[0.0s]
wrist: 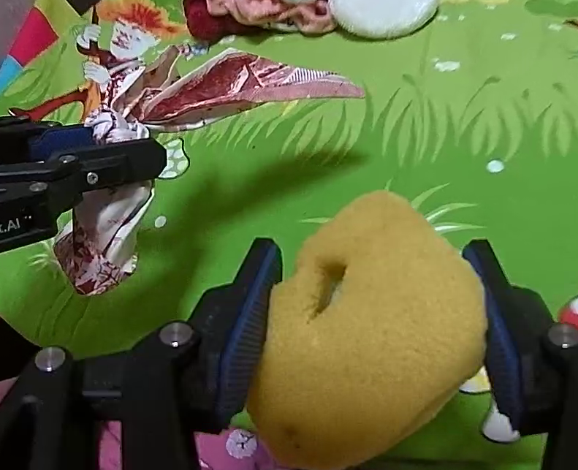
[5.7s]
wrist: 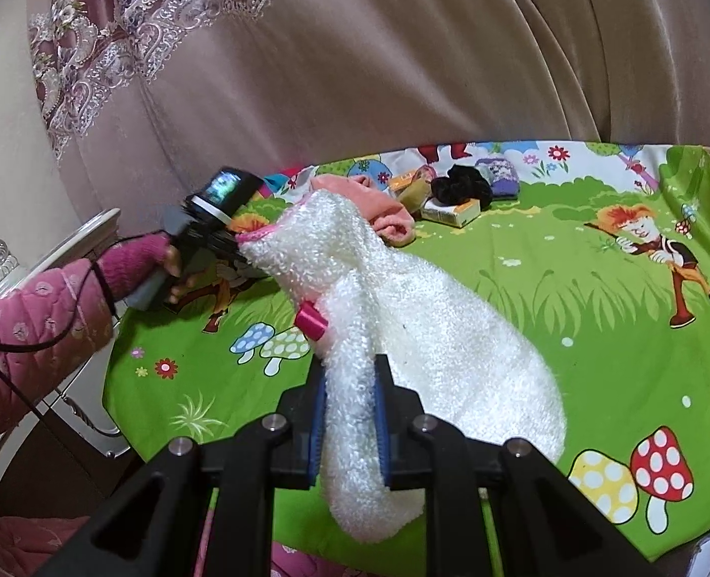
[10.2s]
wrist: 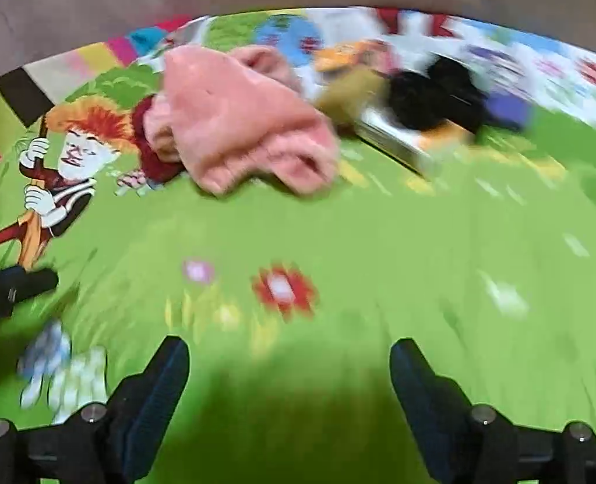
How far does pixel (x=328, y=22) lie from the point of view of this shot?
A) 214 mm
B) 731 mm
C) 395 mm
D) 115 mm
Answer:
C) 395 mm
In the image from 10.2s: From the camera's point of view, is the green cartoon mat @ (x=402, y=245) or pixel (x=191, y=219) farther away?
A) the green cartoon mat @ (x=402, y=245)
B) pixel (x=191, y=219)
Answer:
B) pixel (x=191, y=219)
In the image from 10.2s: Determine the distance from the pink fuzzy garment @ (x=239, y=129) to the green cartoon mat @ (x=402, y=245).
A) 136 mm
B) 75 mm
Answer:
A) 136 mm
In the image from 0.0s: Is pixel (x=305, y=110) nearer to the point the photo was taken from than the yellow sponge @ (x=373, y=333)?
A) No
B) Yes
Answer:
A) No
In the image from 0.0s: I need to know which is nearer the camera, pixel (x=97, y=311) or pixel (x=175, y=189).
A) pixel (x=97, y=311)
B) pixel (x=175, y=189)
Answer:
A) pixel (x=97, y=311)
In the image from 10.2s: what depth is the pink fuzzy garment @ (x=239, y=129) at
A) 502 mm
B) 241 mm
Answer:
B) 241 mm
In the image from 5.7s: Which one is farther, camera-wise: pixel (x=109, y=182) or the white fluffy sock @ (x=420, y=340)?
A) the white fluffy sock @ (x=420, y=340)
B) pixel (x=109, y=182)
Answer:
B) pixel (x=109, y=182)
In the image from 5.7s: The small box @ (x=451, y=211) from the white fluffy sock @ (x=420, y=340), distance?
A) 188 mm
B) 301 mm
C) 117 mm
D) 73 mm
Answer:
B) 301 mm
